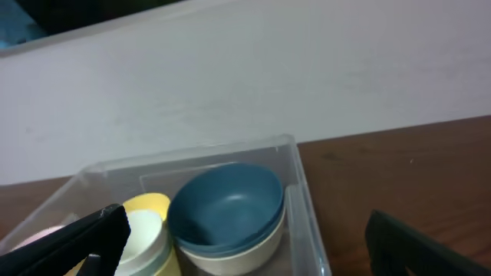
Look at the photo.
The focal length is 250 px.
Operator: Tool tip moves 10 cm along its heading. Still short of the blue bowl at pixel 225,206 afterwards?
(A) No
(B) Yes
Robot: B
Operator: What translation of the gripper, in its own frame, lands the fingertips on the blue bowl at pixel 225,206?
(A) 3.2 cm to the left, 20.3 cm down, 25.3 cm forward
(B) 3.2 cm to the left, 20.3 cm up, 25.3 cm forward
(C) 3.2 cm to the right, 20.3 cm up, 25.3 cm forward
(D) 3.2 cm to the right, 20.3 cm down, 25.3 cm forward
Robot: A
